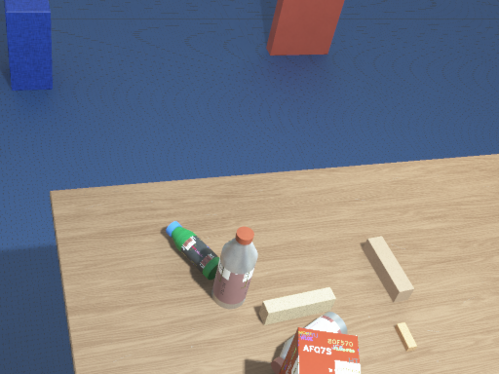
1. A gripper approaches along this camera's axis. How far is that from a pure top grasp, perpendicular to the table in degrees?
46
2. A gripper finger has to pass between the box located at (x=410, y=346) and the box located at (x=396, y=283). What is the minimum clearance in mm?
53
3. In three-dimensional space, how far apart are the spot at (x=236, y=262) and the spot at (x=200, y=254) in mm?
131
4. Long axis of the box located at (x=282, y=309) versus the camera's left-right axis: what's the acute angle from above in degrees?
21
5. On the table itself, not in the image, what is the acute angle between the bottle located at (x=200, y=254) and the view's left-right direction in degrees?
46
